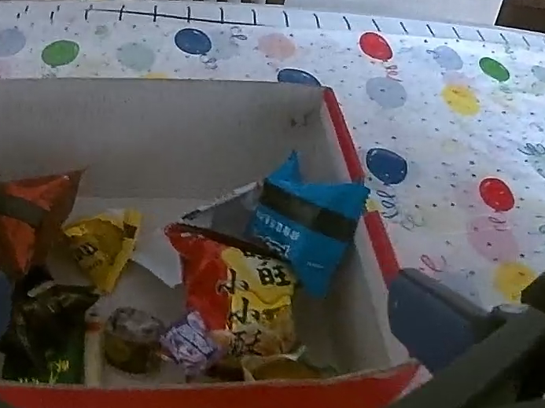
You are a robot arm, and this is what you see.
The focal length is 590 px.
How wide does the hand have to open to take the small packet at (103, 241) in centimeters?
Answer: 4.2cm.
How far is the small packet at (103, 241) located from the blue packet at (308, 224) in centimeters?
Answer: 13.1cm.
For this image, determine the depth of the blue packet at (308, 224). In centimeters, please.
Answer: 31.9cm.
